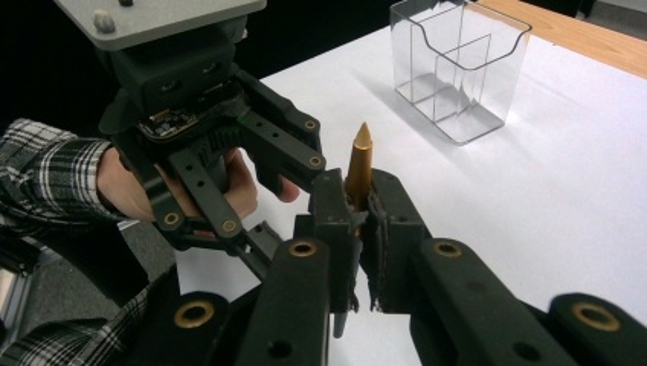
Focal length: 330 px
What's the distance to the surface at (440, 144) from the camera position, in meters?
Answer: about 0.335 meters
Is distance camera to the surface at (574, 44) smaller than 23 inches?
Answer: yes
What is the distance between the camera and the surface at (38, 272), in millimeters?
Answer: about 1209 millimeters
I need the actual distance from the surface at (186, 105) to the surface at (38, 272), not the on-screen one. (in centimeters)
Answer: about 148.3 centimeters
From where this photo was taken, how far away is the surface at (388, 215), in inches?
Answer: about 3.1 inches
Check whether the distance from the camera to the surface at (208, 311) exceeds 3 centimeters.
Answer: yes
